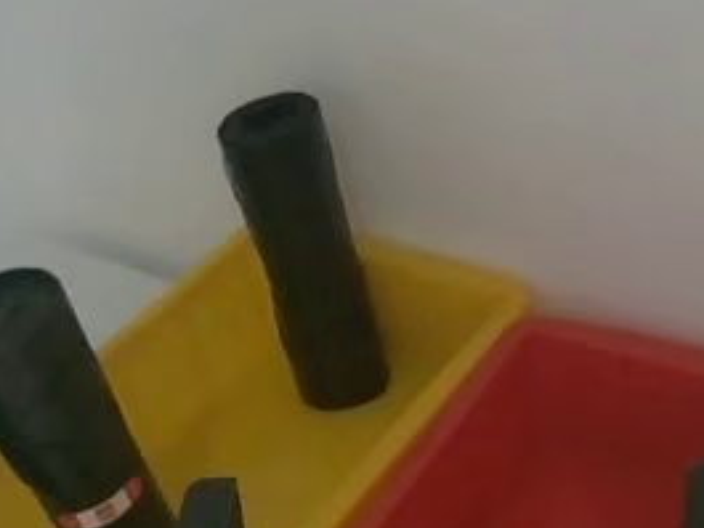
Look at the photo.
**Question:** How far away does the spot at pixel (62, 19) sit from the point where this was shot, in inches?
**Answer:** 23.4 inches

**Question:** How far away does the spot at pixel (370, 468) sit from the point where this was shot, in inches?
**Answer:** 15.9 inches

**Question:** How far away does the spot at pixel (662, 468) sit from the point where this was shot, in inches?
**Answer:** 17.2 inches

**Question:** How far away does the spot at pixel (184, 325) sit from the point where this was shot, in inches?
**Answer:** 21.0 inches

